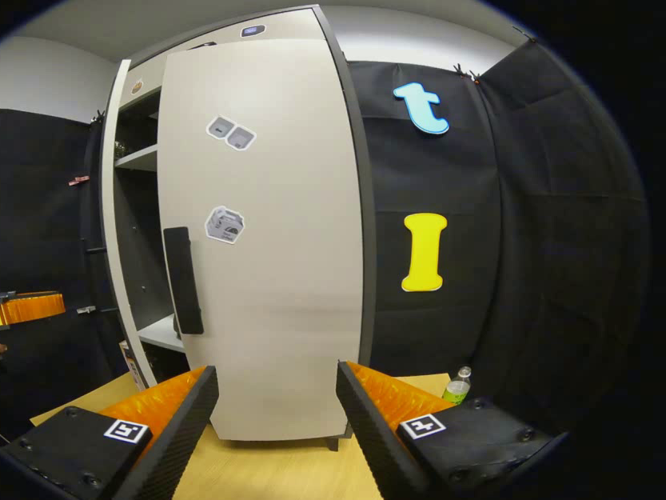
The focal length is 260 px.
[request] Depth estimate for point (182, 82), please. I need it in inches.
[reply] 9 inches
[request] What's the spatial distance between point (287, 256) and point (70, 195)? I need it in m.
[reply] 1.38 meters
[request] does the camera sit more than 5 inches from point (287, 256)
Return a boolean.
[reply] True
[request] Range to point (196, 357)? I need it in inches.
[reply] 12 inches
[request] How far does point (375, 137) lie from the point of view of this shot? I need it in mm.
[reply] 862 millimeters
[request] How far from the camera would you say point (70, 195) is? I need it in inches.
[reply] 30 inches
